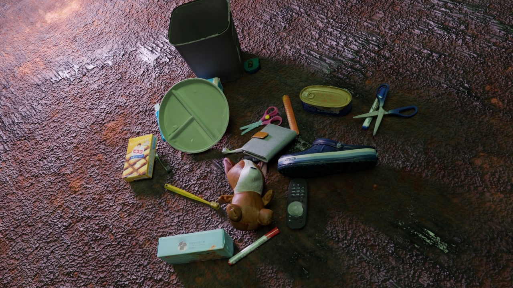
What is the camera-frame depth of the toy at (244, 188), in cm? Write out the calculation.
Opposite edges: (245, 159), (245, 231)
Actual size across the line of sight ≈ 18.2 cm
Size in the image = 231 - 159 = 72 px
Focal length ≈ 370 px
Distance = focal length × actual size / size in the image = 370 × 18.2 / 72 = 93.5 cm
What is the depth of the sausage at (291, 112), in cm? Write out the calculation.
Opposite edges: (285, 95), (297, 135)
Actual size across the line of sight ≈ 12.2 cm
Size in the image = √((297 - 285)² + (135 - 95)²) = 42 px
Distance = focal length × actual size / size in the image = 370 × 12.2 / 42 = 107.5 cm
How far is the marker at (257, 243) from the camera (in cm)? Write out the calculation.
Opposite edges: (228, 263), (278, 228)
Actual size across the line of sight ≈ 14.8 cm
Size in the image = √((278 - 228)² + (263 - 228)²) = 61 px
Distance = focal length × actual size / size in the image = 370 × 14.8 / 61 = 89.8 cm
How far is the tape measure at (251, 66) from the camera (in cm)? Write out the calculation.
Opposite edges: (243, 65), (259, 65)
Actual size across the line of sight ≈ 5.5 cm
Size in the image = 259 - 243 = 16 px
Distance = focal length × actual size / size in the image = 370 × 5.5 / 16 = 127.2 cm
